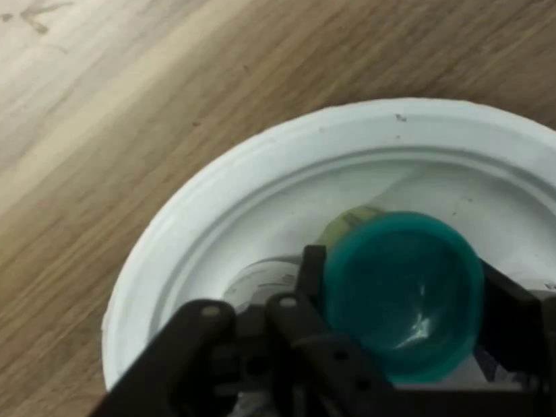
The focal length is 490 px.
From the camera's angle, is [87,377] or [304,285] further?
[87,377]

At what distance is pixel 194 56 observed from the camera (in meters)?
0.171

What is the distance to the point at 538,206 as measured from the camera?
0.181 meters

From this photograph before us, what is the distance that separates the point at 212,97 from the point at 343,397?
12.2cm

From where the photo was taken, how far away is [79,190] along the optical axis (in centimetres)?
18.8

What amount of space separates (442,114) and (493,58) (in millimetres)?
35

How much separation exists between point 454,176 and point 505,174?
0.70 inches

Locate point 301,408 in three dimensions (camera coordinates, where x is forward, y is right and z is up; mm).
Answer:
(105, 5, -43)

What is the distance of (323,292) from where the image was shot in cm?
14.6

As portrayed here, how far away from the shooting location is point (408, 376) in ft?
0.478

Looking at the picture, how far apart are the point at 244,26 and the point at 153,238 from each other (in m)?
0.079

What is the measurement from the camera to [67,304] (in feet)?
0.672

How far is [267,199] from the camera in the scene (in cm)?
18.1

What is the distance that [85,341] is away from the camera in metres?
0.211

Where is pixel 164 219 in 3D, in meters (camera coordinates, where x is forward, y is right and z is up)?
(0.170, -0.038, -0.004)

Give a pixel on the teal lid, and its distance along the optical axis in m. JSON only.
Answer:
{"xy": [404, 298], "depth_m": 0.149}

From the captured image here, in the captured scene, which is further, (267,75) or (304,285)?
(267,75)
